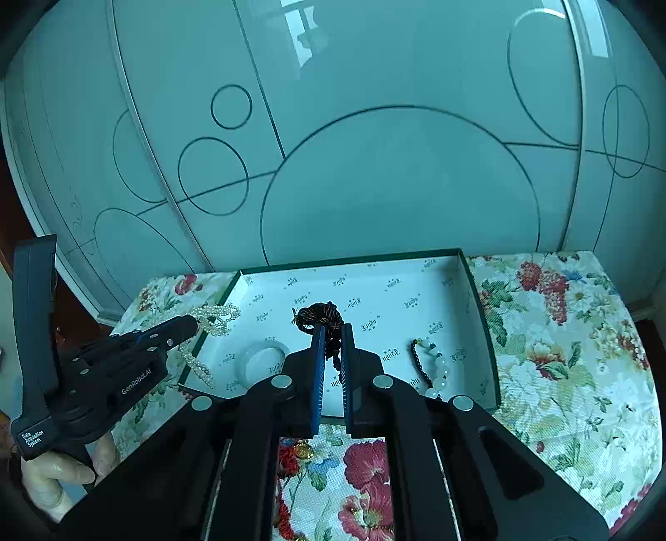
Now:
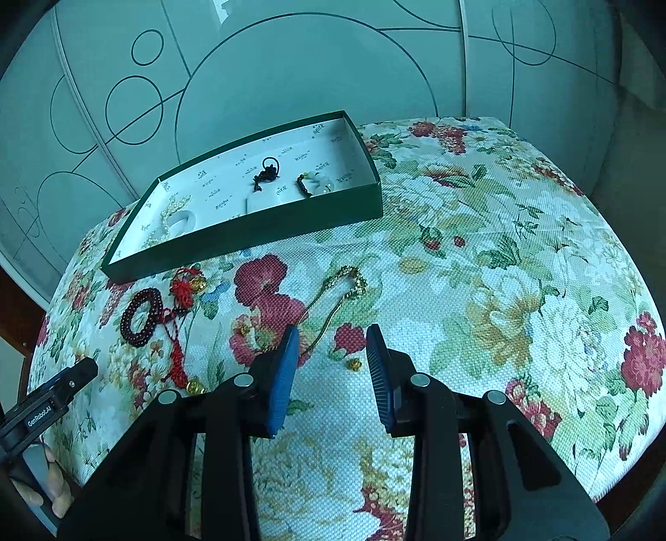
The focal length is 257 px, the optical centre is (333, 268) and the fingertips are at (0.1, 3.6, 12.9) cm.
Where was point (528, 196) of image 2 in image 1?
[605, 384]
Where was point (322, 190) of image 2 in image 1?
[440, 379]
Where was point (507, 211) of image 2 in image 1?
[584, 407]
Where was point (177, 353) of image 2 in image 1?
[282, 510]
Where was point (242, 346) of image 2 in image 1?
[350, 521]
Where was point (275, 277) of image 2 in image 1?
[386, 468]
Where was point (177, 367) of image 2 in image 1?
[283, 521]
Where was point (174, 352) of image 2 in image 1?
[279, 508]
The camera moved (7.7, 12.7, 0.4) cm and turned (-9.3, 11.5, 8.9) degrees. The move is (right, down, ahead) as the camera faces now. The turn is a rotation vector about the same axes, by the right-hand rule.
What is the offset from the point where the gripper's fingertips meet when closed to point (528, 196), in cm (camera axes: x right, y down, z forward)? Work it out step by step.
Same point in image 1: (605, 384)
Lens distortion: too large to triangulate
Depth ≈ 19.8 cm
Right of the camera ≈ 19.8 cm
Down from the camera ≈ -7.3 cm
Offset = (right, down, depth) − fingertips = (19.8, -7.3, 19.8) − (0.1, 3.6, 12.9) = (19.7, -10.9, 6.9) cm
Between the fingers? no
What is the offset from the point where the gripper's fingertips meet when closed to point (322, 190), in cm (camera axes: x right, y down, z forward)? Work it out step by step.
Same point in image 1: (440, 379)
Lens distortion: too large to triangulate
Depth ≈ 23.2 cm
Right of the camera ≈ -1.0 cm
Down from the camera ≈ -7.3 cm
Offset = (right, down, depth) − fingertips = (-1.0, -7.3, 23.2) − (0.1, 3.6, 12.9) = (-1.1, -10.9, 10.3) cm
Between the fingers? no
